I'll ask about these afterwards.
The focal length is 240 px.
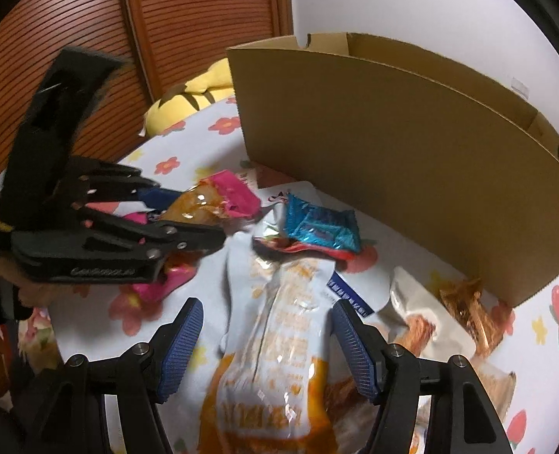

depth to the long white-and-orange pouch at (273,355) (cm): 9
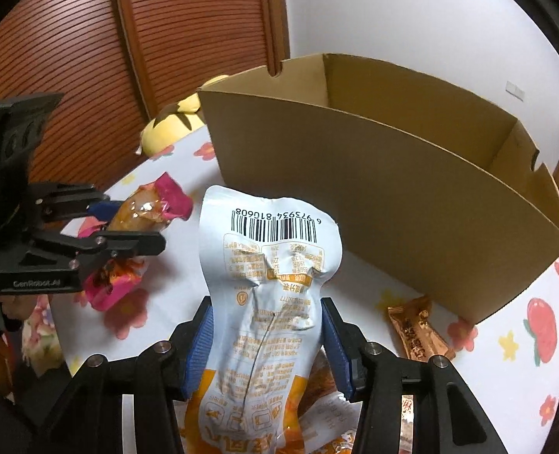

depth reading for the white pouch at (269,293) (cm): 9
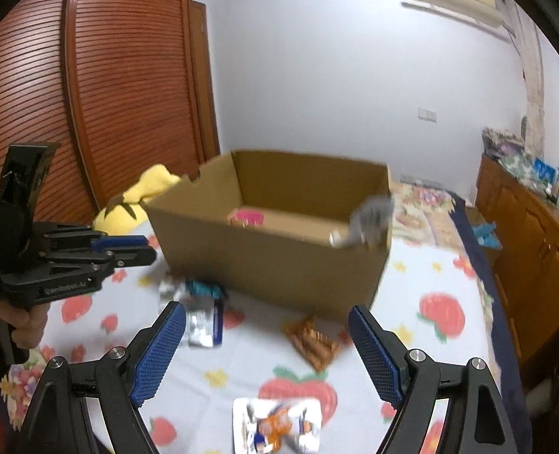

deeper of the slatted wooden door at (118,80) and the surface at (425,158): surface at (425,158)
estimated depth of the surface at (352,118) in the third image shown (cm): 177
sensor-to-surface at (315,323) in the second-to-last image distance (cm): 10
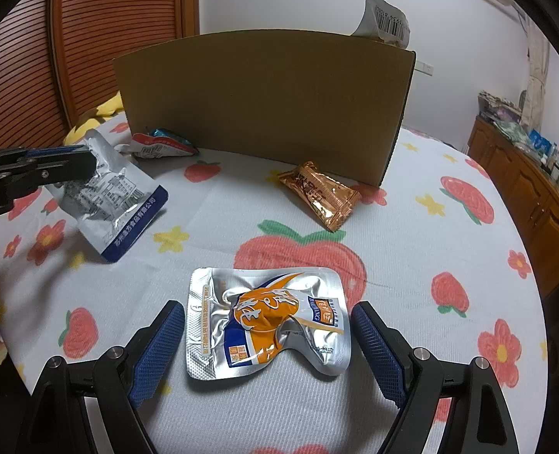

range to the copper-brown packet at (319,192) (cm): 17
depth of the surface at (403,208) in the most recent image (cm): 18
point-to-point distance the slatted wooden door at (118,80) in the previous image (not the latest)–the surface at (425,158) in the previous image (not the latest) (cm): 216
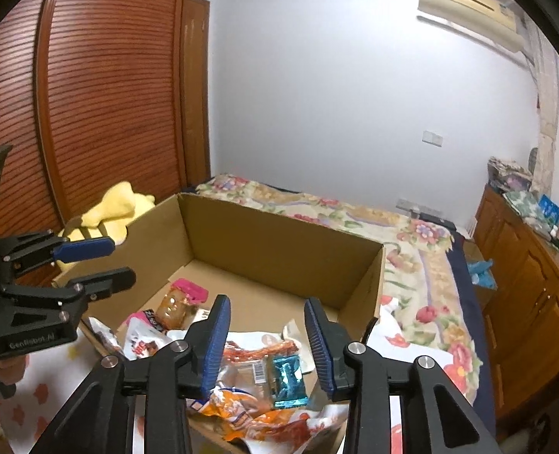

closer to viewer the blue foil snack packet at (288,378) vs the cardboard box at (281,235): blue foil snack packet
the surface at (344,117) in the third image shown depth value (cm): 180
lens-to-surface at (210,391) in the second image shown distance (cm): 8
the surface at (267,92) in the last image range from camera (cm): 176
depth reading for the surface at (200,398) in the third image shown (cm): 19
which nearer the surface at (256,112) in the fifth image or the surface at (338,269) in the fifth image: surface at (338,269) in the fifth image
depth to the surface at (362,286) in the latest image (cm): 25
